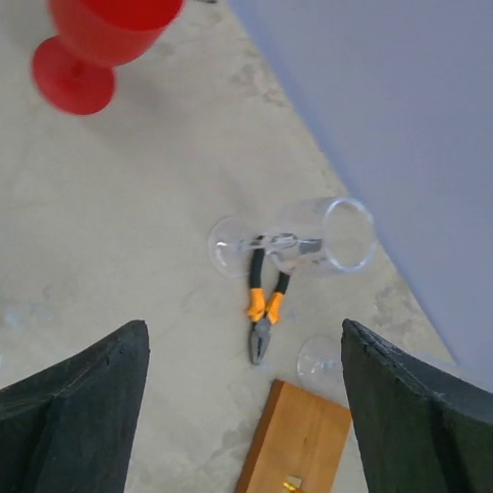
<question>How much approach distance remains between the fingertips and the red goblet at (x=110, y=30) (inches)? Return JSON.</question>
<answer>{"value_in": 8.0}</answer>
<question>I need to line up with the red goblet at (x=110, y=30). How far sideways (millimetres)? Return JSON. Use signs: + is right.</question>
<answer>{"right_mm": -84}</answer>
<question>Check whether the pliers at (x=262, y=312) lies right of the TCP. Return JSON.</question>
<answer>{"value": true}</answer>
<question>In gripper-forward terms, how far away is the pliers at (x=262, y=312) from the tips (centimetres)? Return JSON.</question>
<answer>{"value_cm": 21.0}</answer>
